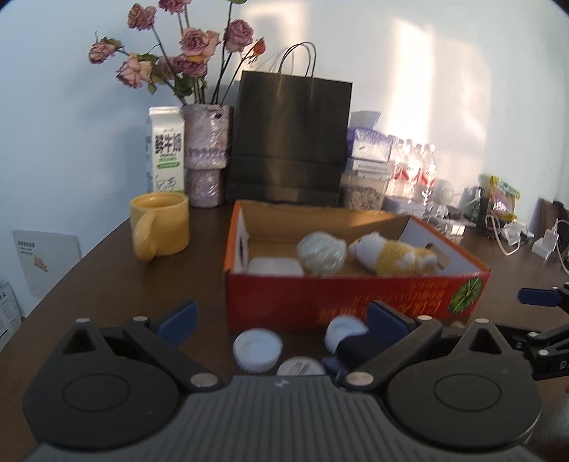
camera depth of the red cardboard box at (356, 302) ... 0.246 m
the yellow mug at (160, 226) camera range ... 0.352 m
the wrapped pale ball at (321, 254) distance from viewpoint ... 0.337 m
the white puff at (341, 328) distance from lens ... 0.237 m
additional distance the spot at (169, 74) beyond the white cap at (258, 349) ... 0.260 m
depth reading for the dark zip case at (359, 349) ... 0.180 m
